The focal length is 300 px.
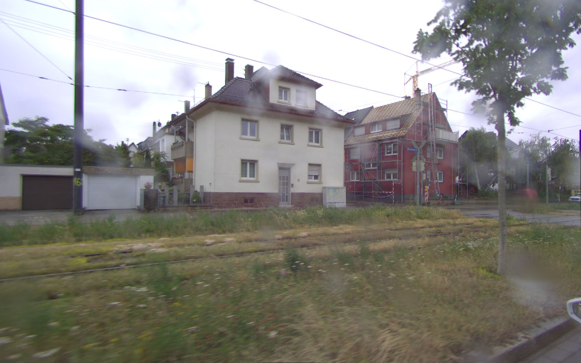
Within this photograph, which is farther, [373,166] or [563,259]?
[373,166]

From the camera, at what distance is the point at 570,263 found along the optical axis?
5.35 metres

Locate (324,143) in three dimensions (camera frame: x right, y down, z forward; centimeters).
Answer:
(254, -311, 2397)

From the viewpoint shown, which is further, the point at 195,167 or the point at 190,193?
the point at 195,167

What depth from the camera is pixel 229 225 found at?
10550 mm

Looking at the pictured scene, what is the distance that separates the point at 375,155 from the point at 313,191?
44.6 ft

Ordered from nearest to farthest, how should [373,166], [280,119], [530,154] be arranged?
[280,119], [373,166], [530,154]

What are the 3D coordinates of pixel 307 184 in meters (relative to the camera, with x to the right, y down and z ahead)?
(1.18, 0.10, 23.22)

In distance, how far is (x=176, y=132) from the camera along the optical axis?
2874cm

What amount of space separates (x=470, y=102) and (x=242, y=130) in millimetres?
17503

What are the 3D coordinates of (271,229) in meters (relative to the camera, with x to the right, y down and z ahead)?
(-0.73, 1.52, 10.35)

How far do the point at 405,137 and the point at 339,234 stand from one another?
23912mm

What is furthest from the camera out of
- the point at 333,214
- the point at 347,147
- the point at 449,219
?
the point at 347,147

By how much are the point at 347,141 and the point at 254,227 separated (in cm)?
2881

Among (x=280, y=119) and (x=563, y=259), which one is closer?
(x=563, y=259)

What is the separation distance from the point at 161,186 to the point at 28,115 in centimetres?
1454

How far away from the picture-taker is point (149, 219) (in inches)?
387

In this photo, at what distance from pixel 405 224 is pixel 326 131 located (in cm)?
1309

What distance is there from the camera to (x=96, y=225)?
8854 millimetres

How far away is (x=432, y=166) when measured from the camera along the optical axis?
34824 millimetres

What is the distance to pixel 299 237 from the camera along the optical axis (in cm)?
900

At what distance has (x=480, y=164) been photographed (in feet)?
135

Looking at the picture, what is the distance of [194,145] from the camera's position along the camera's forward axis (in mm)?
22696
